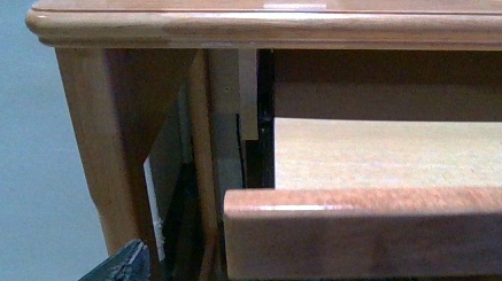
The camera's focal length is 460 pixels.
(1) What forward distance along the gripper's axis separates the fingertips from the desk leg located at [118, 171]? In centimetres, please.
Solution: 23.6 cm
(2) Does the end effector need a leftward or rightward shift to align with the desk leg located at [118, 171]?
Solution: left
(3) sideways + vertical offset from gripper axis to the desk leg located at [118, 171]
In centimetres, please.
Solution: left: 14.4 cm, down: 11.7 cm
